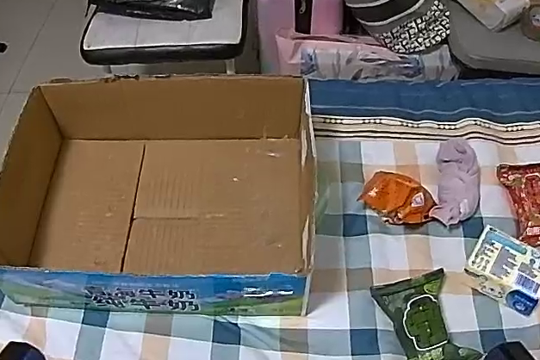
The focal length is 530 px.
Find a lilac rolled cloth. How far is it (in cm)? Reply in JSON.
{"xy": [457, 179], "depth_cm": 59.2}
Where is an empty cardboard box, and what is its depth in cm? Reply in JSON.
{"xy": [163, 199], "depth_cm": 60.9}
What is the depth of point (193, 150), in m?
0.647
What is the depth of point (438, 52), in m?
1.251
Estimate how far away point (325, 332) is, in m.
0.512
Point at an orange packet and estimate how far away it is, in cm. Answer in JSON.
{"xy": [397, 196], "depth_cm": 57.3}
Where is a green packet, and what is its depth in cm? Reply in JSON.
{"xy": [423, 332], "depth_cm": 47.5}
